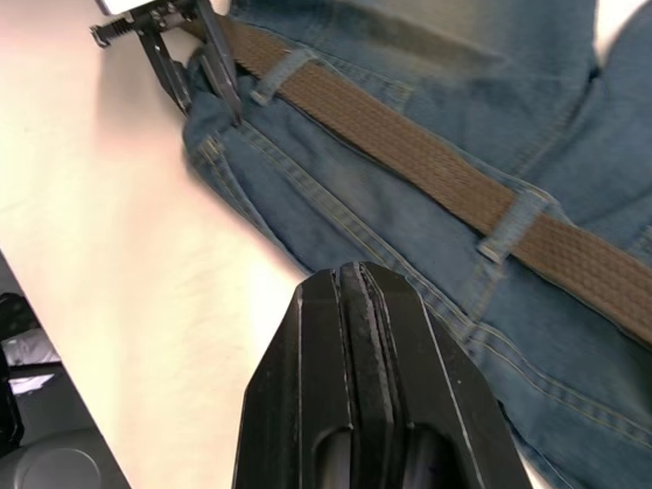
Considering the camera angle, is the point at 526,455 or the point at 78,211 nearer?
the point at 526,455

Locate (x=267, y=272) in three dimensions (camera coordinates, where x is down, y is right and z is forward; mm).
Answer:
(18, -38, 300)

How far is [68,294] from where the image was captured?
1.003 ft

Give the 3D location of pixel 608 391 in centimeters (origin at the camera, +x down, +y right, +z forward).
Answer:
(7.7, 14.8, 23.8)

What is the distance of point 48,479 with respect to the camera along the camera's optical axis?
30.2 centimetres

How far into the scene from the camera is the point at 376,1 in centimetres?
31.3

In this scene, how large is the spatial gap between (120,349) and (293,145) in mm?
172

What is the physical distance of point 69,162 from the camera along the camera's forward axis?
0.339 m

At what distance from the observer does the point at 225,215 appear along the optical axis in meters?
0.313

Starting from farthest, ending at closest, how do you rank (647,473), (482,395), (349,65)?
1. (349,65)
2. (647,473)
3. (482,395)

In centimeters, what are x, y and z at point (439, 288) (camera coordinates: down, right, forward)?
(2.4, 6.1, 24.7)

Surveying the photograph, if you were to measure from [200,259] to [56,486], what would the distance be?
0.178 m

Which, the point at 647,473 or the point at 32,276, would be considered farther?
the point at 32,276

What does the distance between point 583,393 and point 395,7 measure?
267 mm

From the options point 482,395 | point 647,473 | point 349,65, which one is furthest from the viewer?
point 349,65

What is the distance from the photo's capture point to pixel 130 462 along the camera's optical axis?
0.270 m

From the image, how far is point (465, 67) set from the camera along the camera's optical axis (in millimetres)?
296

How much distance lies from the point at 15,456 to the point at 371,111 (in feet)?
1.107

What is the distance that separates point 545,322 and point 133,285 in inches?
10.03

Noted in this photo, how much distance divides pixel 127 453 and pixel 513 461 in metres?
0.276

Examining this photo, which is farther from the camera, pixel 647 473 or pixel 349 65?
pixel 349 65

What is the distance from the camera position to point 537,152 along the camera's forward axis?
27.1 cm

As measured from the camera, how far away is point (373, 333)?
0.068 m
